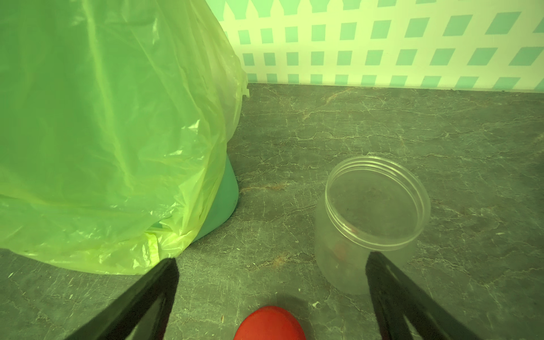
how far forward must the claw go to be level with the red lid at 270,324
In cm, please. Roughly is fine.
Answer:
Around 3 centimeters.
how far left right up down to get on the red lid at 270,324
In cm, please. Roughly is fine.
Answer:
Right 0 centimeters / down 11 centimeters.
